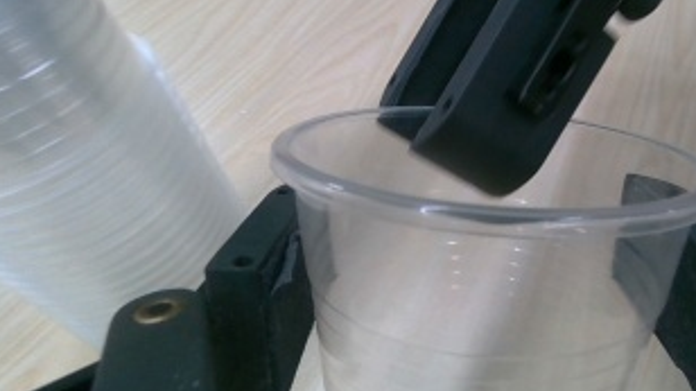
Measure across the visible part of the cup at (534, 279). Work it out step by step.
Actual span ≈ 5.4 cm
Endpoints: (310, 279), (670, 279)
Span in the image = 670 − 310 = 360 px
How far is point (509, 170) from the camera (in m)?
0.093
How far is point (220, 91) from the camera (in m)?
0.282
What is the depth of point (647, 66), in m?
0.266
